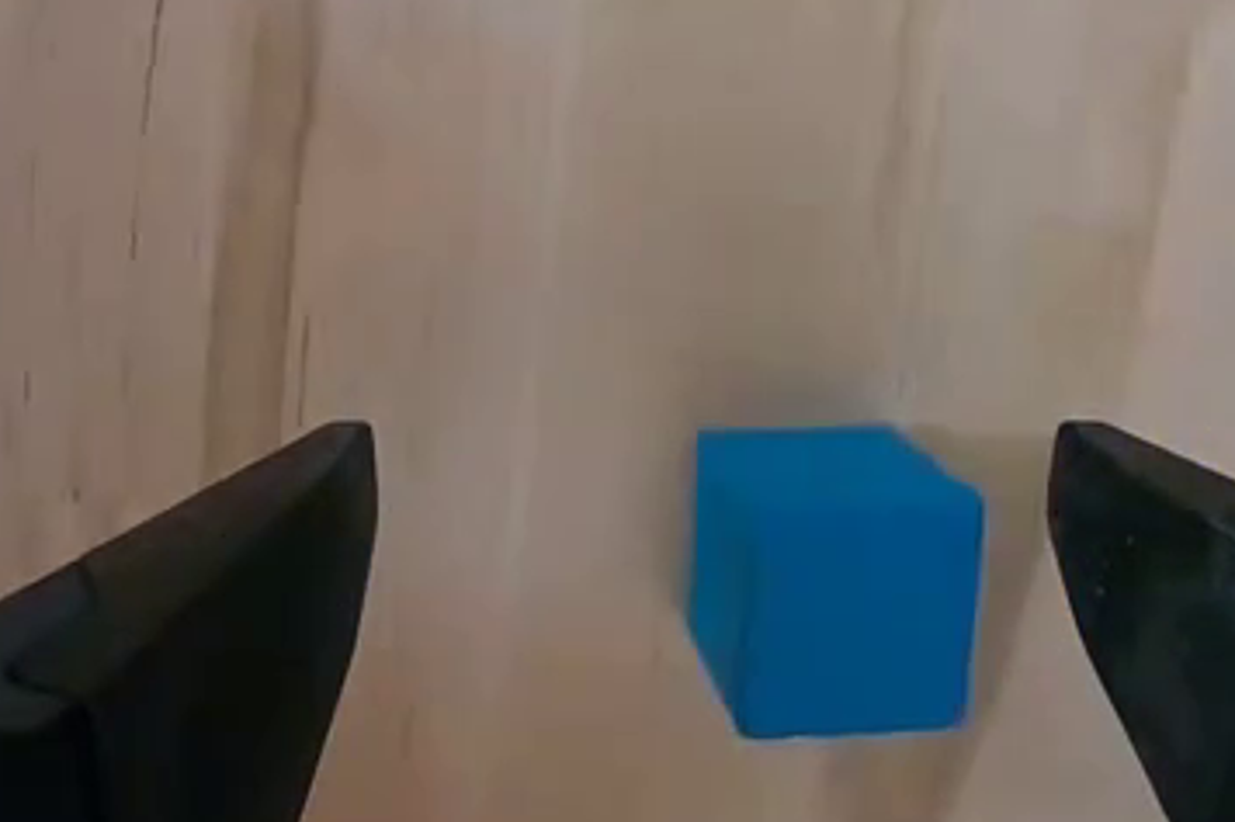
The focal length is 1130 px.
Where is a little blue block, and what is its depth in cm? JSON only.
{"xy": [841, 528], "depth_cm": 13.3}
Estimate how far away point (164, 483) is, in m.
0.148
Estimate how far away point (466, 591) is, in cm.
15.7
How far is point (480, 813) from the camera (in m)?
0.164
